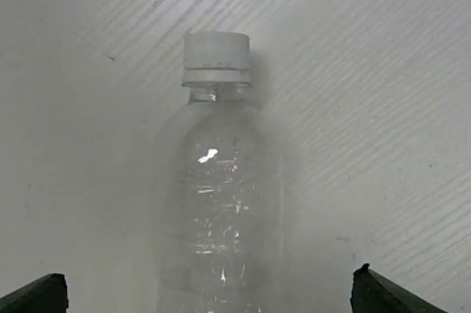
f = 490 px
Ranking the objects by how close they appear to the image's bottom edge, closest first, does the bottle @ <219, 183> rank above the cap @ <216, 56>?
yes
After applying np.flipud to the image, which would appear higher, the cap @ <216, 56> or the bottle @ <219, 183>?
the bottle
